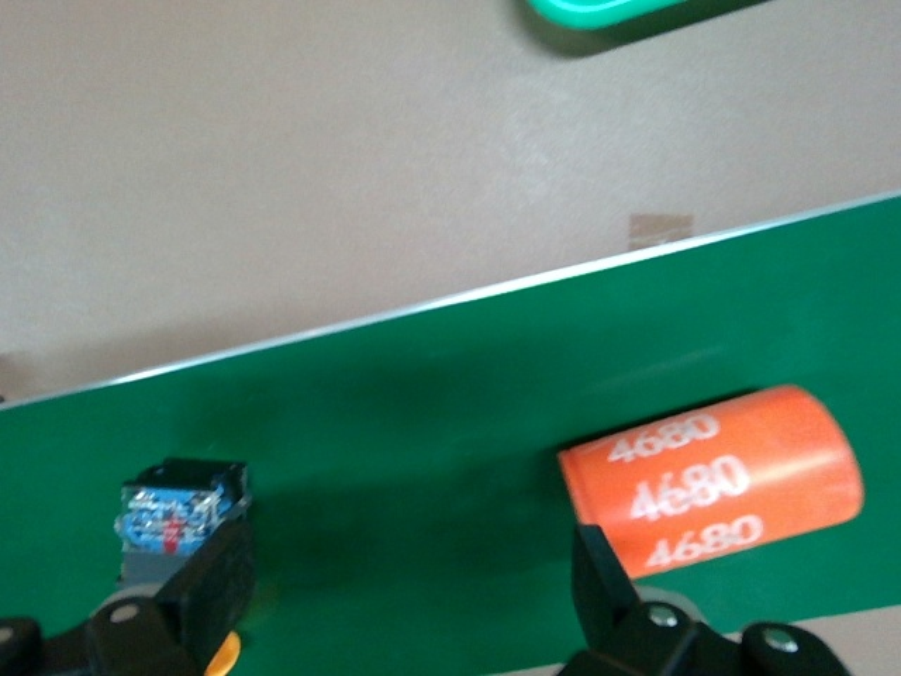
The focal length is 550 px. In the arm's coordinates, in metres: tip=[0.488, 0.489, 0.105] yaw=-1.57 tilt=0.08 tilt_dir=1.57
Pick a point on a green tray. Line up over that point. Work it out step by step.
Green tray: at (399, 437)
Spot straight below the gripper: (433, 484)
Offset right in the picture ≈ -0.013 m
Offset up in the picture ≈ 0.019 m
Picture right, in the arm's axes = (cos(yaw), sin(yaw)) = (cos(-1.57), sin(-1.57)) = (0.001, -1.000)
Picture up, in the arm's axes = (-sin(yaw), cos(yaw)) = (1.000, 0.001)
Move = offset right × picture right + offset up × picture up = -0.013 × (0.001, -1.000) + 0.019 × (1.000, 0.001) = (0.019, 0.013) m
Target = tip + move = (0.488, 0.489) + (0.019, 0.013) = (0.507, 0.502) m
Length of the move = √(0.019² + 0.013²) = 0.023 m
Lined up already (within 0.02 m)? 0.023 ≥ 0.02, so no
